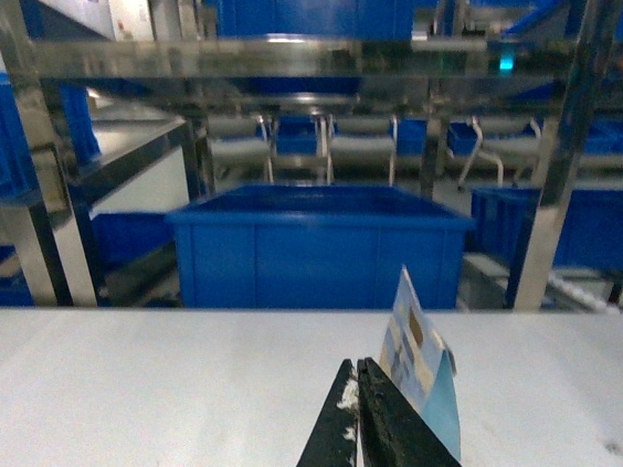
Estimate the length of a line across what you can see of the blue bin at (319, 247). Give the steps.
Real span ≈ 44.2 cm
Edge pixels: (177, 247), (463, 247)
Apparent span = 463 - 177 = 286 px
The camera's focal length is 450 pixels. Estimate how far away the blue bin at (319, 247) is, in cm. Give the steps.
Distance from the camera = focal length * real span / apparent span = 450 * 44.2 / 286 = 69.5 cm
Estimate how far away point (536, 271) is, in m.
0.61
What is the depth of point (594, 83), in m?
0.50
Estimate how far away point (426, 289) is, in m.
0.70
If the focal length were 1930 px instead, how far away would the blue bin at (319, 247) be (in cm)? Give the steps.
Distance from the camera = focal length * real span / apparent span = 1930 * 44.2 / 286 = 298.3 cm
